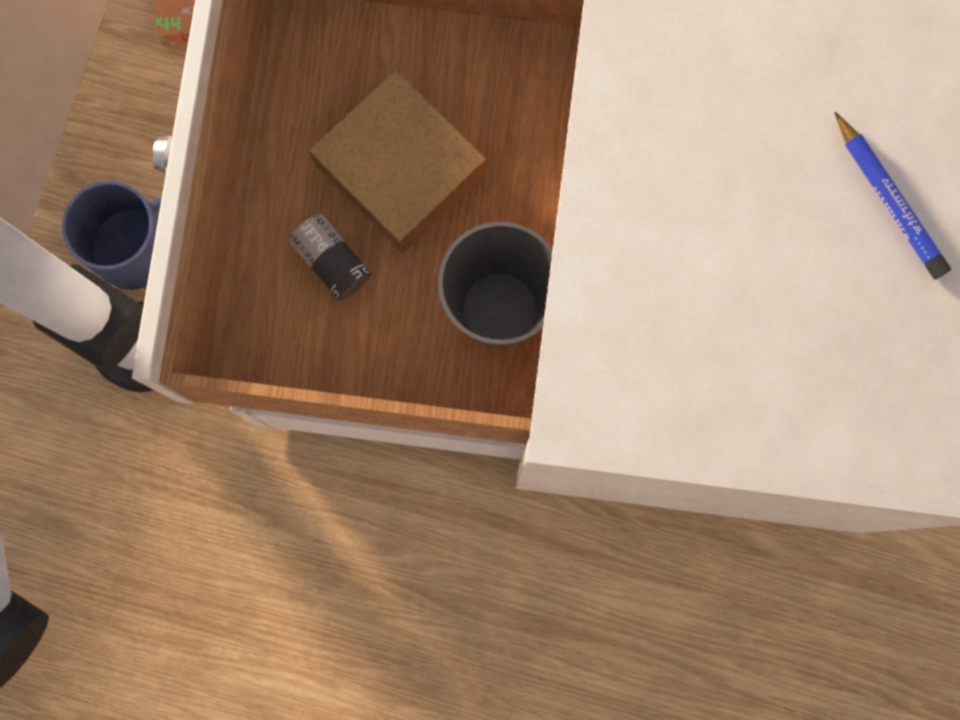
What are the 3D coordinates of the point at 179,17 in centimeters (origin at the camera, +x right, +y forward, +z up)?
(-27.7, 124.6, 31.6)

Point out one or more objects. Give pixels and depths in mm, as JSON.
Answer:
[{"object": "marker", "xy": [893, 200], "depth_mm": 897}, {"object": "cup", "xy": [497, 283], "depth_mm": 1054}]

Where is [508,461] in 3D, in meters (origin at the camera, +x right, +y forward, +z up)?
(0.026, 1.212, -0.091)

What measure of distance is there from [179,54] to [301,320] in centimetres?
36.4

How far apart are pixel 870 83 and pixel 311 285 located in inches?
17.38

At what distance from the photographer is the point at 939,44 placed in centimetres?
92.6

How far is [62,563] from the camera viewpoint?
1200 mm

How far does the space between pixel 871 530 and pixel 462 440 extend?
14.03 inches

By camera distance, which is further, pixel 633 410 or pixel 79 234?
pixel 79 234

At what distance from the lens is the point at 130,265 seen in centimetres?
115.8

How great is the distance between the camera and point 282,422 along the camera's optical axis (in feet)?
3.72

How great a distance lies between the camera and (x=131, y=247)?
4.063 ft

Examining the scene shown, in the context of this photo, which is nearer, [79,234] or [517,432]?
[517,432]

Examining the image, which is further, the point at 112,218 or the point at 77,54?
the point at 77,54

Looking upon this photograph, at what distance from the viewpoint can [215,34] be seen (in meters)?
0.97

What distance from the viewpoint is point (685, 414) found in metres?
0.89

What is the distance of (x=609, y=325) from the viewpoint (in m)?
0.90

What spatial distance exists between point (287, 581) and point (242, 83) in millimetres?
438
